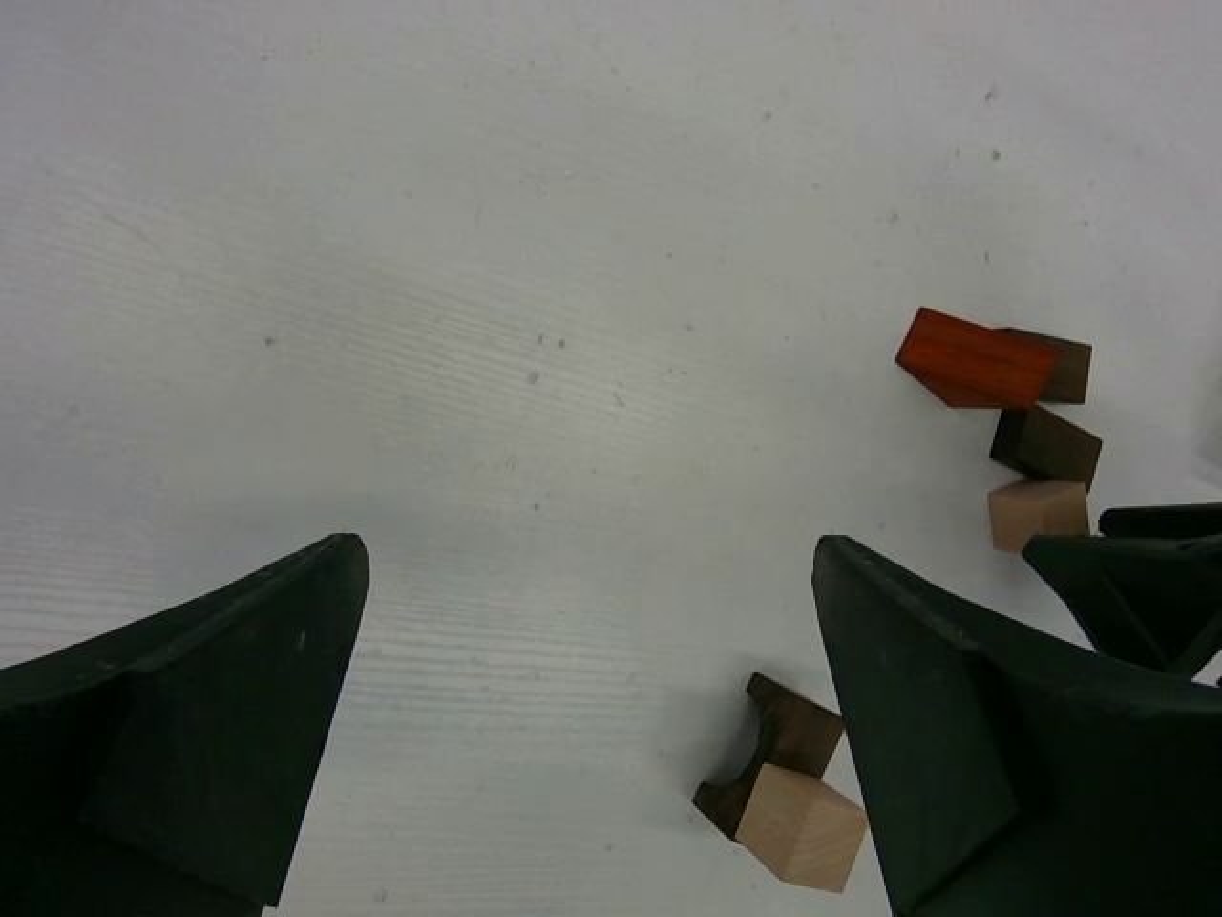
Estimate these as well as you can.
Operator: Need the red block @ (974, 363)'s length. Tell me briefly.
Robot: Tip to tip, the red block @ (974, 363) measures about 0.060 metres.
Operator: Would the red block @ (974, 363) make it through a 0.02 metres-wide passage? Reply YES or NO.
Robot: NO
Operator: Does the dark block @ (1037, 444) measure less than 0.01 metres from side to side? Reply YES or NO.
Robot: NO
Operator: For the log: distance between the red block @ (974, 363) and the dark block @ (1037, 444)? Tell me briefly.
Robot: The straight-line distance between the red block @ (974, 363) and the dark block @ (1037, 444) is 0.066 metres.
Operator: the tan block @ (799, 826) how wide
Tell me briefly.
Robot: The tan block @ (799, 826) measures 0.041 metres across.
